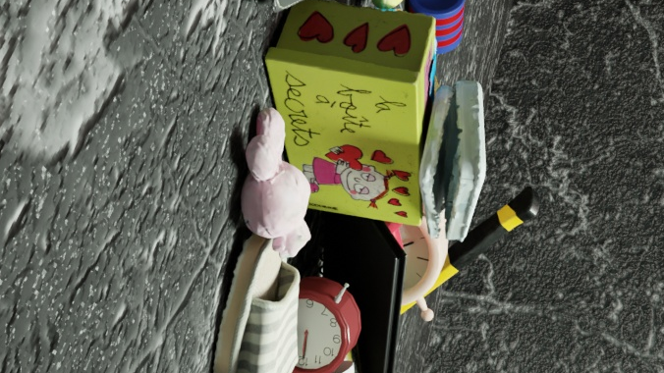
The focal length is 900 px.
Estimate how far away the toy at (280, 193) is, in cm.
67.8
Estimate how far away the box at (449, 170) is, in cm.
80.6
